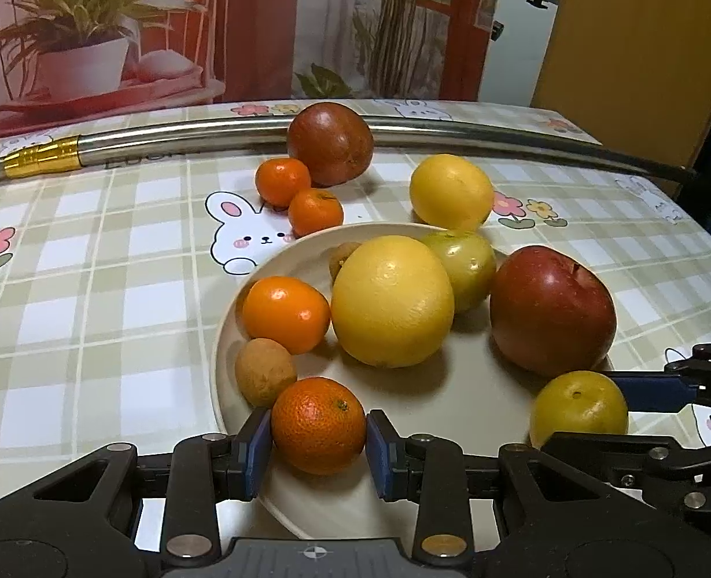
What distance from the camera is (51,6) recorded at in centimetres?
38.8

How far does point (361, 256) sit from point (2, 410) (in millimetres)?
188

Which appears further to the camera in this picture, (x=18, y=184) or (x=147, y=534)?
(x=18, y=184)

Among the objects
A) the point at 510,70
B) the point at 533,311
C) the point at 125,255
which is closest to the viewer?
the point at 533,311

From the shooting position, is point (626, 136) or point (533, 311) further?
point (626, 136)

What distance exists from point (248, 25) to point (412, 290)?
0.579 metres

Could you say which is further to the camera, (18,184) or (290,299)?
(18,184)

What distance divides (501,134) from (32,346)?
0.440 m

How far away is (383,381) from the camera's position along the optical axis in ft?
0.645

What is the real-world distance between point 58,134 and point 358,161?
334mm

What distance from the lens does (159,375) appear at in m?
0.185

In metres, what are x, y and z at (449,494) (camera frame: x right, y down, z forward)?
(0.020, 0.041, 0.078)

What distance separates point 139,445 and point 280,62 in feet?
2.068

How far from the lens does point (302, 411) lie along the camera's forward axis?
0.135 meters

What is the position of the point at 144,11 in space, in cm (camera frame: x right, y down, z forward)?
(-28.5, -40.1, 46.6)

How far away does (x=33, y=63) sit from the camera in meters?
0.429

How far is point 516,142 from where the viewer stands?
1.374 feet

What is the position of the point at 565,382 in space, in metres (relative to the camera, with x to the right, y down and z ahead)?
(0.089, 0.038, 0.164)

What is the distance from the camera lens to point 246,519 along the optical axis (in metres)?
0.144

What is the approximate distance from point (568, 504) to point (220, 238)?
0.800 feet

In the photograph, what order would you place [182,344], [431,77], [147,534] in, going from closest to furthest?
1. [147,534]
2. [182,344]
3. [431,77]

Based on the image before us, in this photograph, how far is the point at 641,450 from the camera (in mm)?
117

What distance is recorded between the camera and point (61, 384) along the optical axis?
0.554 feet
